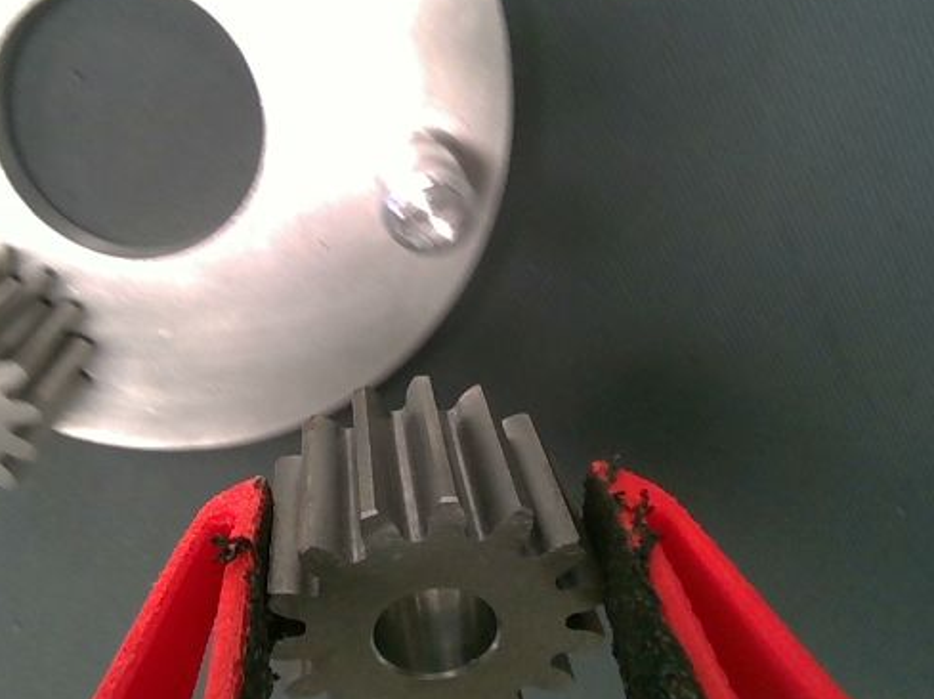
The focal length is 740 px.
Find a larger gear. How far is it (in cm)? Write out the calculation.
Location: (436, 579)
Opposite edges: (272, 564), (583, 550)
Apparent size = √((583 - 272)² + (564 - 550)²) = 311 px
Actual size ≈ 3.5 cm
Depth = focal length × actual size / apparent size = 740 × 3.5 / 311 = 8.3 cm
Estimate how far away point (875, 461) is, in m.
0.169
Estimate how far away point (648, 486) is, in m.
0.082
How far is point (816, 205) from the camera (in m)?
0.145
